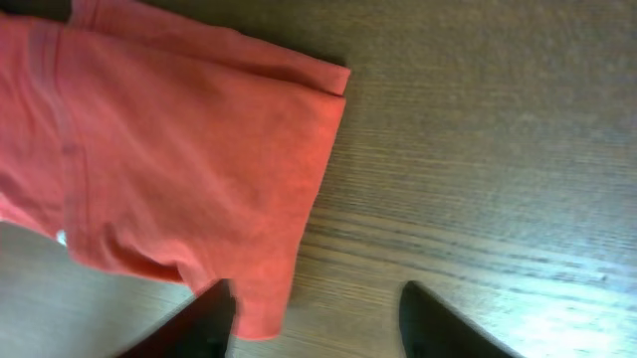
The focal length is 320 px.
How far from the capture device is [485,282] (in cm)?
18.0

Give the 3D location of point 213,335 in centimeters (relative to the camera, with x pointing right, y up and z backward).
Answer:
(-2.4, -3.8, -7.7)

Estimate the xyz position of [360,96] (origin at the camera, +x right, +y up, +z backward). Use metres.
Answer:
(0.025, 0.044, -0.175)

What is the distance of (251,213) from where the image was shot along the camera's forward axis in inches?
7.62

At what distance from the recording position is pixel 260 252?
19.9cm

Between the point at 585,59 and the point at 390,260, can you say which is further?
the point at 390,260

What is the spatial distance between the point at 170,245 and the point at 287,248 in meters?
0.081

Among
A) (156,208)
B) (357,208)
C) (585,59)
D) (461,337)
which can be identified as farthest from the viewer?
(156,208)

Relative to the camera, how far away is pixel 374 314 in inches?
8.13

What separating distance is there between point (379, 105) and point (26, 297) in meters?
0.400

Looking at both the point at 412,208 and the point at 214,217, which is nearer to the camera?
the point at 412,208

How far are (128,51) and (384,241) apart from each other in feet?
0.629

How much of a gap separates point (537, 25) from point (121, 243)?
11.10 inches

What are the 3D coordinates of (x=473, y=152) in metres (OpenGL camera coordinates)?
(0.081, 0.013, -0.165)

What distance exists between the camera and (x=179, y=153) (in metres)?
0.198

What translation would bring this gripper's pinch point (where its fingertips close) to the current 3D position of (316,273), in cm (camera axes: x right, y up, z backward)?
(0.0, -2.8, -11.8)

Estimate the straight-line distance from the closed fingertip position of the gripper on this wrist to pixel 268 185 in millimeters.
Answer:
102

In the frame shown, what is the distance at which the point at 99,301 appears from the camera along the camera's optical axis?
0.962ft

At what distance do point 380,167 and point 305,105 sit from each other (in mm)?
54

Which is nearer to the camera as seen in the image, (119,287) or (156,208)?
(156,208)

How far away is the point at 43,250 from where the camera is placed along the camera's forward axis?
29.9cm

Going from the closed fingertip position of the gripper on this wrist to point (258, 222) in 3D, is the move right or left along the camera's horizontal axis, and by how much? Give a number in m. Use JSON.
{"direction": "left", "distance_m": 0.034}

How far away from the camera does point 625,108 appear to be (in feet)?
0.465

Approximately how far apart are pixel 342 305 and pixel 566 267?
127 millimetres

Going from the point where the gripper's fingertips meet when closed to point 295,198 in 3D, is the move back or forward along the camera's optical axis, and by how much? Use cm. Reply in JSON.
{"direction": "forward", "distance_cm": 9.4}

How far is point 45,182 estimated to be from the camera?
0.795 ft

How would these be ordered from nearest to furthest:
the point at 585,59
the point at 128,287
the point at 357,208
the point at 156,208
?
1. the point at 585,59
2. the point at 357,208
3. the point at 156,208
4. the point at 128,287
